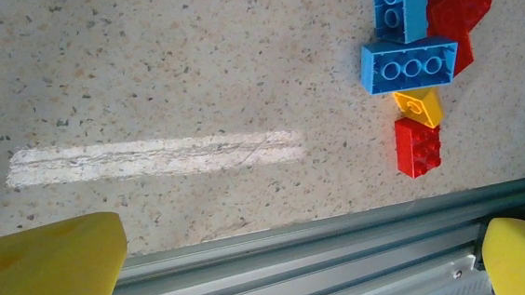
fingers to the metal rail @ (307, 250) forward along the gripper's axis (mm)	143
